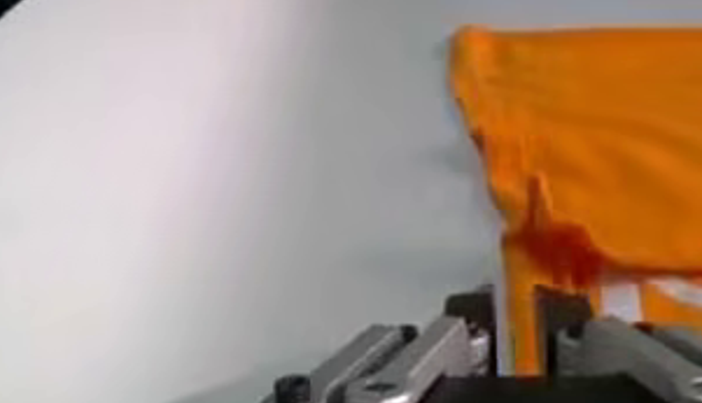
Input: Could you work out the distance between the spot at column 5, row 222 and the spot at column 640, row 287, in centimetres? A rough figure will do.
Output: 27cm
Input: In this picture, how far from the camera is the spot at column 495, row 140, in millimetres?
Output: 367mm
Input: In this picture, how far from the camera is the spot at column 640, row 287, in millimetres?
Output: 279mm
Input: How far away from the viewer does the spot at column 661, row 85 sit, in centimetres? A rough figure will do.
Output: 41cm
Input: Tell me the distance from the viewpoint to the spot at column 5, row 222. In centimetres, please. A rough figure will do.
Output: 36cm
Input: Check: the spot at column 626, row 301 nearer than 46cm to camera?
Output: Yes
